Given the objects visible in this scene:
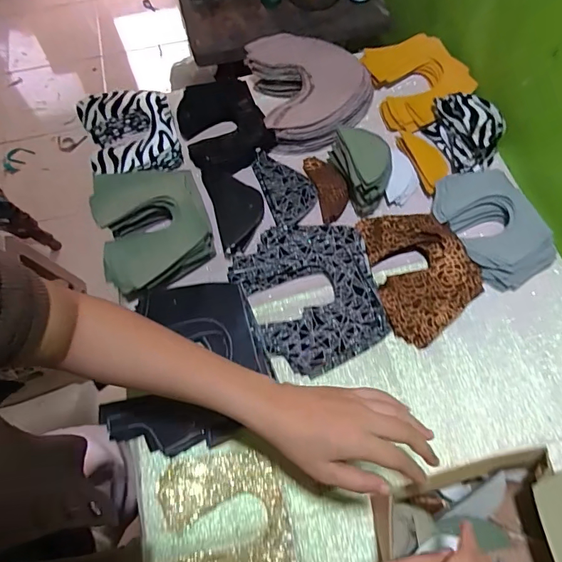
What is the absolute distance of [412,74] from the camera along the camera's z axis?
747 millimetres

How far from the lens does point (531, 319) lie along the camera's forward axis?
576 mm

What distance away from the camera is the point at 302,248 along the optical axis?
60.7cm

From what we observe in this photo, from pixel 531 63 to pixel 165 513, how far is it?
0.718 meters

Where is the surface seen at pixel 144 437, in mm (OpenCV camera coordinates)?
(-162, 186, 530)

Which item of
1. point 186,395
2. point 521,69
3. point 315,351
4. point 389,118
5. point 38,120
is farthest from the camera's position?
point 38,120

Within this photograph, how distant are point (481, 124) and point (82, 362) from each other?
0.591m

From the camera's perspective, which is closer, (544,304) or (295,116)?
(544,304)

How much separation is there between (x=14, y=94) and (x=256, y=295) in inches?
70.65

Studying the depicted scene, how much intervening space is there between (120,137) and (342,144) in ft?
1.183

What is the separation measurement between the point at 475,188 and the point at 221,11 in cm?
60.4

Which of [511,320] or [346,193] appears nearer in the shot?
[511,320]

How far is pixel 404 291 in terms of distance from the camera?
0.574m

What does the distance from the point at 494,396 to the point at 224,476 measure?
33.5 centimetres

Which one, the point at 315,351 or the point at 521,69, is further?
the point at 521,69

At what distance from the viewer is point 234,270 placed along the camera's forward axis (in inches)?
23.69

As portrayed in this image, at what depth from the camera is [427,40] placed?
737 millimetres

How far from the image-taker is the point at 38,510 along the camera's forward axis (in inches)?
10.69

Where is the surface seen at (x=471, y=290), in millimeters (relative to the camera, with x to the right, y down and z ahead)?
(243, 13, 569)

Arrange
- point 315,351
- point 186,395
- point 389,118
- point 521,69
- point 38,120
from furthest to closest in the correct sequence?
point 38,120 > point 389,118 > point 521,69 > point 315,351 > point 186,395

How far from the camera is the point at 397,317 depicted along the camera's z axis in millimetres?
564

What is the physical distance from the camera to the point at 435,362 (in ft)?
1.841

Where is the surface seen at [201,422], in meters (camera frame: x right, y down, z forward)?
(-0.090, 0.161, 0.506)
